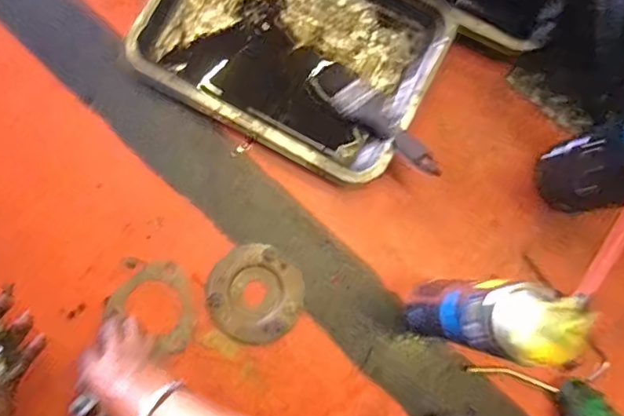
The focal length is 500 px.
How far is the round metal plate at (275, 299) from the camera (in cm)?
57.7
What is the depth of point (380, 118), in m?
0.586
